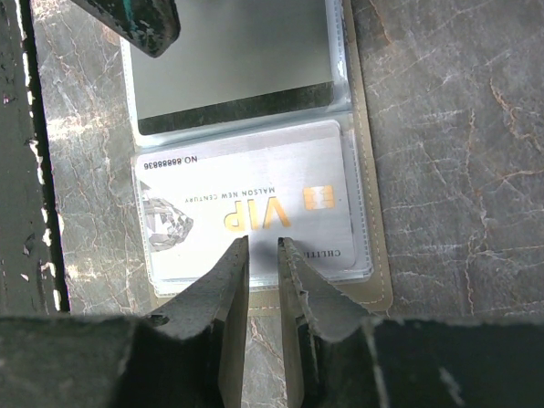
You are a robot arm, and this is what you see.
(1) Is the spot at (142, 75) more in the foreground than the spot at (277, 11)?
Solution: No.
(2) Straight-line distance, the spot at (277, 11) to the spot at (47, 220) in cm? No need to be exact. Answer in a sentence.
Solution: It's about 16 centimetres.
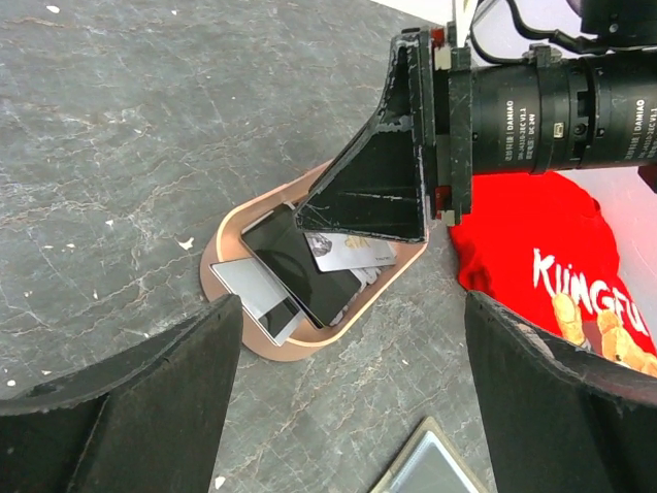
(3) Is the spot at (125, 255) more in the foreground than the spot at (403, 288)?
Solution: Yes.
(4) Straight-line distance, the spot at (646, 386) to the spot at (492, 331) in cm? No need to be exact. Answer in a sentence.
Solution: It's about 5 centimetres.
